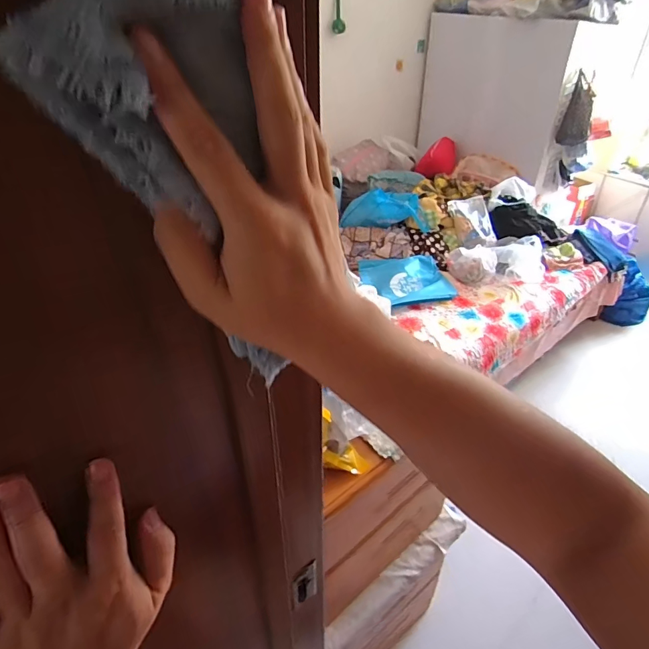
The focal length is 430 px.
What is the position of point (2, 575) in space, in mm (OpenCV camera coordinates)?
(-176, 137, 276)

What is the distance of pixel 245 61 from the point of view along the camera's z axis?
0.188m

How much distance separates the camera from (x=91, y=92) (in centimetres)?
16.0

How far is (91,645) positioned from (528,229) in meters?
2.280

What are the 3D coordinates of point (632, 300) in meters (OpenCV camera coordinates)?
(1.837, -0.156, 2.331)

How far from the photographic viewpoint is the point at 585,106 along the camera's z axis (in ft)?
7.321

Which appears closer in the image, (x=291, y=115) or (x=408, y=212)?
(x=291, y=115)

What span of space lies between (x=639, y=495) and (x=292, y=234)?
0.932 feet

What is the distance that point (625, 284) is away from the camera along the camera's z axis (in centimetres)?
231.0

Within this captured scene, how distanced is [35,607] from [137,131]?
28.4 centimetres

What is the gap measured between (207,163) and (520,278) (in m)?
1.998

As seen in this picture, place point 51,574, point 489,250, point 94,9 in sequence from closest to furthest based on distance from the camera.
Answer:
point 94,9 → point 51,574 → point 489,250

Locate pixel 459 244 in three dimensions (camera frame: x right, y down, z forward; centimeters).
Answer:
(70.7, -42.8, 212.7)

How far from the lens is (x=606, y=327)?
241.0cm

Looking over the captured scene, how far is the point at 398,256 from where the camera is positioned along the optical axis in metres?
2.082

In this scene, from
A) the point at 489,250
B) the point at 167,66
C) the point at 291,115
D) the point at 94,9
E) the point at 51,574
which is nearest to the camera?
the point at 94,9

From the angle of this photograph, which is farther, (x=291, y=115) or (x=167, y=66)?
(x=291, y=115)

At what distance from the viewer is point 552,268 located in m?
2.020

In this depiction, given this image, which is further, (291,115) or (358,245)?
(358,245)

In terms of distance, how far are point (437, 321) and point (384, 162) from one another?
1352 mm

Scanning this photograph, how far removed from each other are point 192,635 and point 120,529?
1699mm

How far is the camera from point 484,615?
3.793ft

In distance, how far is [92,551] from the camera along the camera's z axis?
0.979ft
